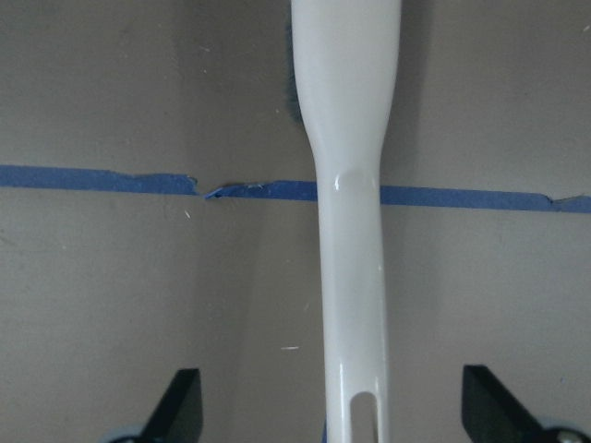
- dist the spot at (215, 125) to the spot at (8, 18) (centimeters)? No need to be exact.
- Close to 9 cm.
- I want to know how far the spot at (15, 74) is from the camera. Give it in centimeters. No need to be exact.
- That's 18 cm.
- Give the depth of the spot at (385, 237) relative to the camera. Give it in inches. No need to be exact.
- Close to 9 in.
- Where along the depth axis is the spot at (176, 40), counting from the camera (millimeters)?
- Roughly 187 mm.
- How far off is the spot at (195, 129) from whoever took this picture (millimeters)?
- 199 mm from the camera.
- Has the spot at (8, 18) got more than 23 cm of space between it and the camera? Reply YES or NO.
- NO
